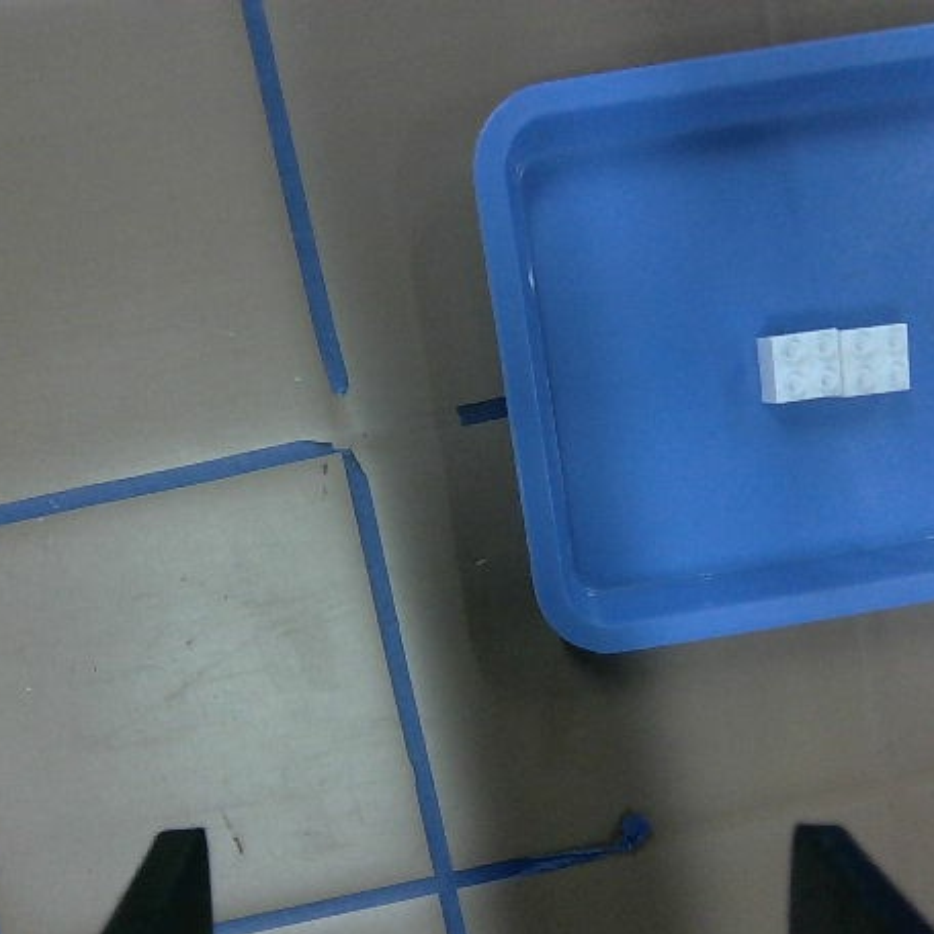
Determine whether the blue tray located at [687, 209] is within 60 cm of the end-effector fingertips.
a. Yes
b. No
a.
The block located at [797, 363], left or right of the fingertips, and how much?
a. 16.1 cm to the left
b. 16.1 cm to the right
b.
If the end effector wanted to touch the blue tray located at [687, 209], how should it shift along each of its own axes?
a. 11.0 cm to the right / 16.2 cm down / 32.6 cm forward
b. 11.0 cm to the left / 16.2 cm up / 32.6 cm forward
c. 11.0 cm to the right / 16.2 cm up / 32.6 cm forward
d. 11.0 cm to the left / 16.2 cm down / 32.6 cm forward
c.
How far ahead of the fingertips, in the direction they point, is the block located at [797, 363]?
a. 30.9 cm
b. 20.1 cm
a.
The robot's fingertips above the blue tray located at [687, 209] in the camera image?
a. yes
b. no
b.
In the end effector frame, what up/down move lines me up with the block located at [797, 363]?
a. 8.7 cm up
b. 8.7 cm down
a.
